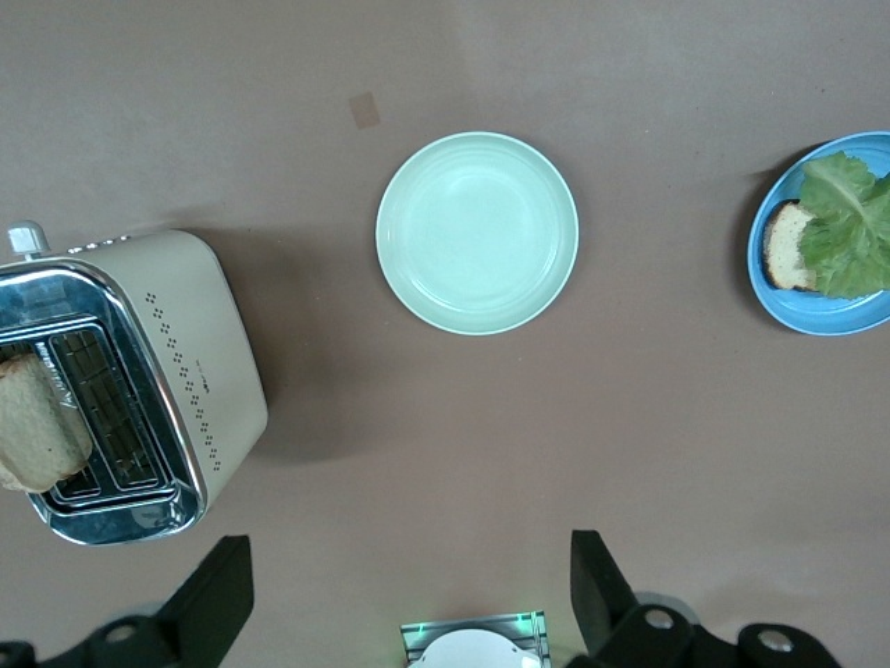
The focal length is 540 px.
Measure the sideways offset of the toaster @ (131, 320) from the jaws. [millimeters] -> Should be 230 mm left.
Q: in the end effector's frame, how should the end effector translate to align with the pale mint-green plate @ (477, 216)? [millimeters] -> I'd say 38 mm right and 152 mm up.
Measured only along the gripper's pointing direction, how far away from the fingertips is the pale mint-green plate @ (477, 216)? [millimeters] -> 390 mm.
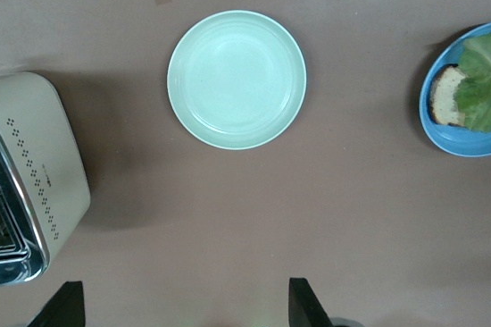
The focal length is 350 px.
Measure the sideways offset of the pale mint-green plate @ (238, 79) from the jaws. [millimeters] -> Should be 51 mm right.
Q: in the end effector's frame, how should the end effector translate to align with the toaster @ (0, 146)? [millimeters] -> I'd say 219 mm left and 53 mm up.
Measured only along the gripper's pointing direction, how far away from the fingertips is the toaster @ (0, 146)? [millimeters] -> 215 mm.
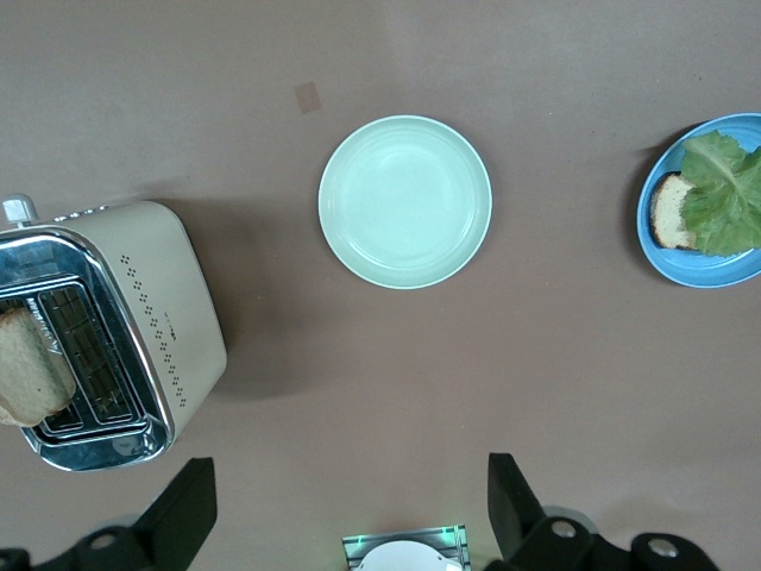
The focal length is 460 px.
Measure the sideways offset of the toaster @ (109, 278) from the jaws. [millimeters] -> Should be 233 mm left.
Q: in the end effector's frame, how should the end effector translate to align with the pale mint-green plate @ (406, 189)? [millimeters] -> I'd say 35 mm right and 147 mm up.
Measured only along the gripper's pointing direction, how far away from the fingertips is the pale mint-green plate @ (406, 189)? [millimeters] -> 390 mm.
